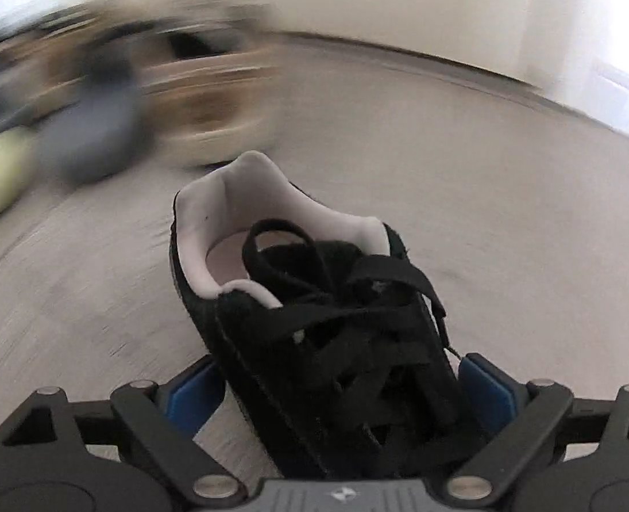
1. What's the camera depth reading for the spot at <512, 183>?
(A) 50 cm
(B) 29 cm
(B)
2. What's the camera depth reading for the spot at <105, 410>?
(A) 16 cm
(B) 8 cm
(B)
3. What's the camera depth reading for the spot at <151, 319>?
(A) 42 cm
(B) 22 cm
(B)
